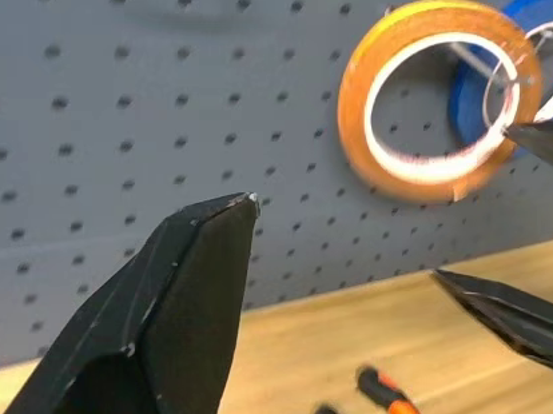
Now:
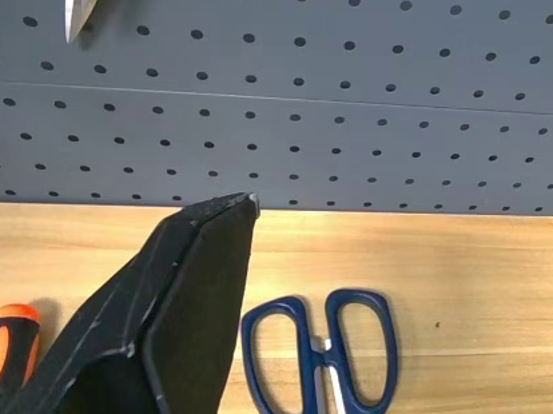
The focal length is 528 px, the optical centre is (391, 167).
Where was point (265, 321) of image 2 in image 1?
out of view
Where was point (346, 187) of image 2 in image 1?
[8, 339]
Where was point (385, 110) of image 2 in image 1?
[22, 255]
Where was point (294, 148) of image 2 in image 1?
out of view
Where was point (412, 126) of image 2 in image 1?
[65, 263]
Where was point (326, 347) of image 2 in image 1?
out of view
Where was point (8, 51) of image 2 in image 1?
out of view
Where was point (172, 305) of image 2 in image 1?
on the gripper
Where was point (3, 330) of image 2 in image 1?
out of view
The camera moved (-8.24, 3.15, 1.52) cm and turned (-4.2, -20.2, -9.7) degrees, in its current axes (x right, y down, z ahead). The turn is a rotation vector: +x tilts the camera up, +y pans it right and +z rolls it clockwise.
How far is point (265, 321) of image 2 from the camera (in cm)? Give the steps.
In image 1: out of view, so can't triangulate
Estimated depth ≈ 29.2 cm
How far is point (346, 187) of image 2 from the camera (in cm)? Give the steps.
In image 1: (8, 339)
Lens distortion: too large to triangulate
Estimated depth ≈ 33.8 cm
